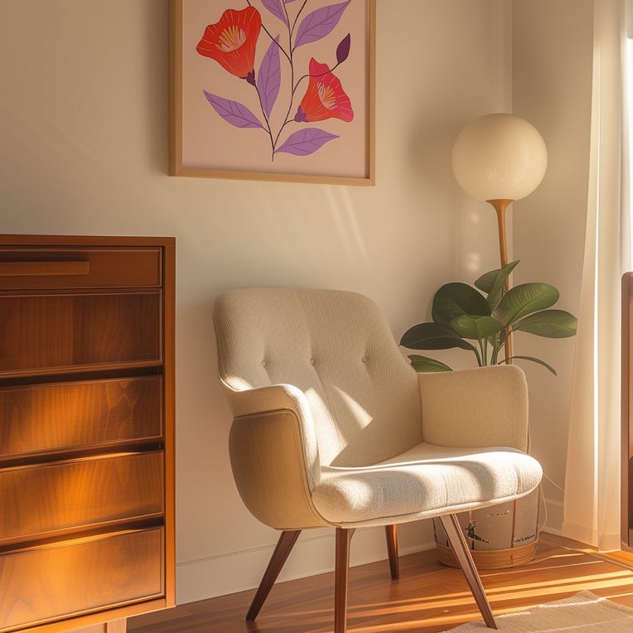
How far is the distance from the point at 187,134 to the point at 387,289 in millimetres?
835

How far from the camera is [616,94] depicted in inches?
112

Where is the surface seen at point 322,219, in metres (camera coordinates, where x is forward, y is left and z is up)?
(2.90, -0.02, 0.30)

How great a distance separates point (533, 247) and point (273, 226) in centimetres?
102

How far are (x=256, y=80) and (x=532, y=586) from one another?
167 cm

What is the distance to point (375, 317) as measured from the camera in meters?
2.72

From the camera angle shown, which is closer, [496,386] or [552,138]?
[496,386]

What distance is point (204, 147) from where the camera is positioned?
8.73ft

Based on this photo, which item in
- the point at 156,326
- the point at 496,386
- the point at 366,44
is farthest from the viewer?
the point at 366,44

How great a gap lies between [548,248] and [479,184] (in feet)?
1.49

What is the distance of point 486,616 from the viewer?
2330mm

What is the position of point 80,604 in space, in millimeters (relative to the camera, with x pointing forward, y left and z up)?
(1896, 454, -559)

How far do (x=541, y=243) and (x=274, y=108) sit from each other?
3.61 ft

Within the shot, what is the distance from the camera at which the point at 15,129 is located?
2.41 metres

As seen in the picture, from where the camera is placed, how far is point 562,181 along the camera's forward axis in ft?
10.4

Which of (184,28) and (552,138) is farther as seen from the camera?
(552,138)

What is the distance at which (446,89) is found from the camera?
3.17 meters

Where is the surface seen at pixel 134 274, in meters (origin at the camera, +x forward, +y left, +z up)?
(1.94, 0.37, 0.09)

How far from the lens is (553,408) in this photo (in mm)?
3218

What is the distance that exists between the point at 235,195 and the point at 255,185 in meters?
0.07

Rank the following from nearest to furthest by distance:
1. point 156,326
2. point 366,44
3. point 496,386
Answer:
1. point 156,326
2. point 496,386
3. point 366,44

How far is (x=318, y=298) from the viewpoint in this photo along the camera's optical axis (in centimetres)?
266

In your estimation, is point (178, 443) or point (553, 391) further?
point (553, 391)
